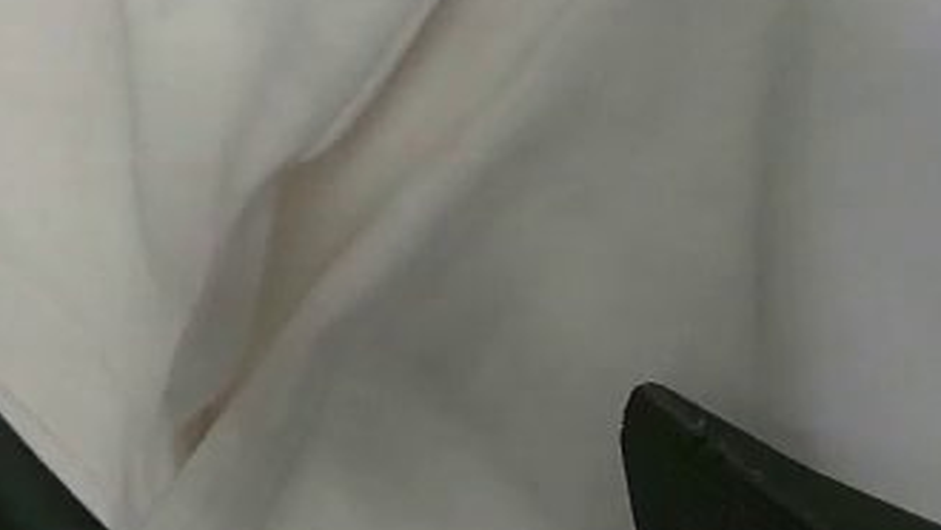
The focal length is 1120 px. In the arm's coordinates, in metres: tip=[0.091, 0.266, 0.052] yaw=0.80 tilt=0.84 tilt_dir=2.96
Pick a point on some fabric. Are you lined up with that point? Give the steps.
Fabric: pixel (440, 9)
Going straight down, the gripper lands at: (415, 351)
Error right in the picture ~ 0.005 m
Error up in the picture ~ 0.052 m
Picture right, in the arm's axes = (cos(yaw), sin(yaw)) = (cos(0.80), sin(0.80)) = (0.697, 0.717)
Picture up, in the arm's axes = (-sin(yaw), cos(yaw)) = (-0.717, 0.697)
Move = error right * picture right + error up * picture up = 0.005 * (0.697, 0.717) + 0.052 * (-0.717, 0.697) = (-0.034, 0.040) m
New position = tip + move = (0.091, 0.266) + (-0.034, 0.040) = (0.057, 0.306) m
Distance to move = sqrt((-0.034)**2 + 0.040**2) = 0.052 m
Lined up (within 0.02 m)? 0.052 >= 0.02, so no
